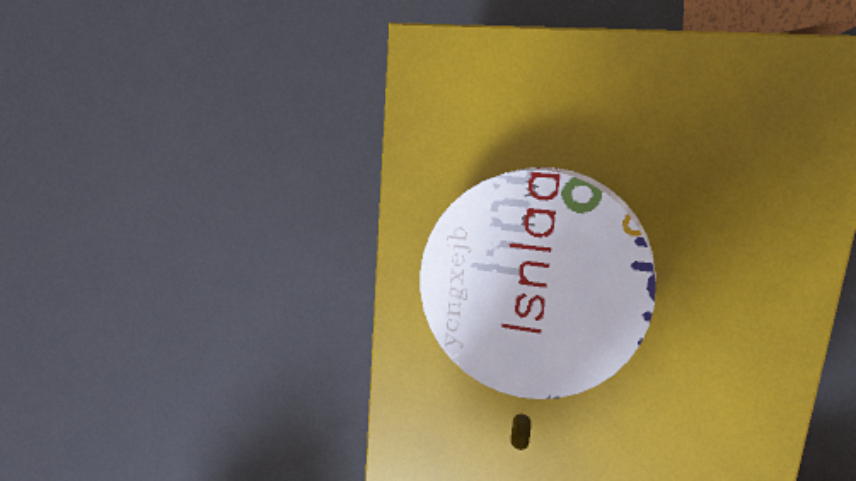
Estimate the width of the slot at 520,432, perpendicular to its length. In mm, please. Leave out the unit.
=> 4
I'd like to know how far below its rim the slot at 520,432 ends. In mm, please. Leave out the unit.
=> 8
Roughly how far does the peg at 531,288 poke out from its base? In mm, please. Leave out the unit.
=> 10
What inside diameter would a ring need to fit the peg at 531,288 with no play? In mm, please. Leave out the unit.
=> 46
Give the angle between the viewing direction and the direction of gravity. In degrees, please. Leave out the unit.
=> 20
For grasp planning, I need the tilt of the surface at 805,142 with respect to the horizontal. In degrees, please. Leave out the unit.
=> 0
